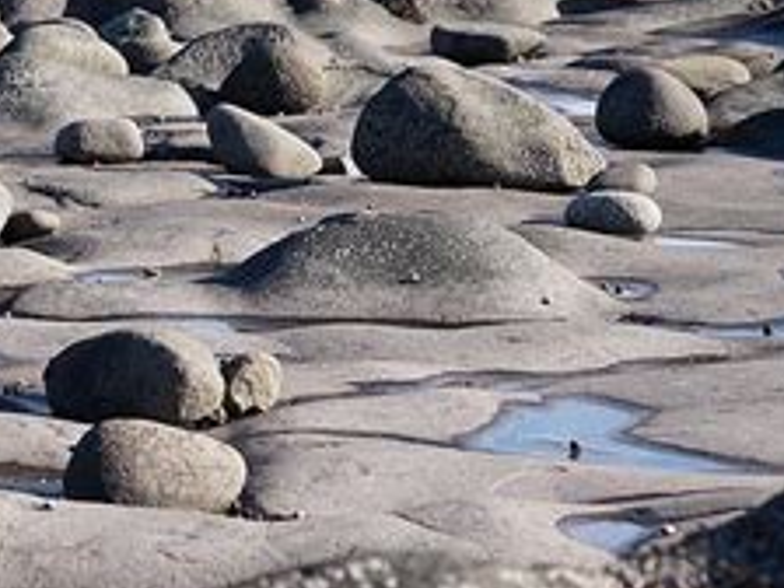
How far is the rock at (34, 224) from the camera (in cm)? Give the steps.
Edges: (2, 229), (61, 225)
Real size ≈ 28.5 cm
Size in the image = √((61 − 2)² + (229 − 225)²) = 59 px
Focal length ≈ 2660 px
Distance from the camera = focal length × real size ÷ size in the image = 2660 × 28.5 ÷ 59 = 1284.9 cm
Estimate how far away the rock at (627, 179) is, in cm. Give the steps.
Edges: (589, 182), (658, 186)
Real size ≈ 37.2 cm
Size in the image = √((658 − 589)² + (186 − 182)²) = 69 px
Distance from the camera = focal length × real size ÷ size in the image = 2660 × 37.2 ÷ 69 = 1434.1 cm
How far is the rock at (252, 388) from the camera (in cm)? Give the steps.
Edges: (252, 349), (252, 416)
Real size ≈ 22.8 cm
Size in the image = 416 − 349 = 67 px
Distance from the camera = focal length × real size ÷ size in the image = 2660 × 22.8 ÷ 67 = 905.2 cm
